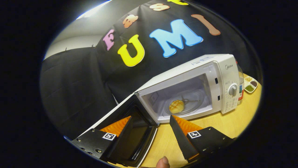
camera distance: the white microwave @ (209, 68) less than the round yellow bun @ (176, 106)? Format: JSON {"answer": true}
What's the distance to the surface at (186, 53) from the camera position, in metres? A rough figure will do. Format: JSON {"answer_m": 0.43}
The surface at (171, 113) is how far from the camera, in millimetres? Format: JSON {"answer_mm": 328}
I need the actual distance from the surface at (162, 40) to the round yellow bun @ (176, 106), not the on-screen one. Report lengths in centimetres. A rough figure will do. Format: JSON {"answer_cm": 51}
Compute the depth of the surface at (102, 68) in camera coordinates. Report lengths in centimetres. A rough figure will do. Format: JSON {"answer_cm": 85}
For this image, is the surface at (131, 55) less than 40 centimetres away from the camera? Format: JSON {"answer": false}
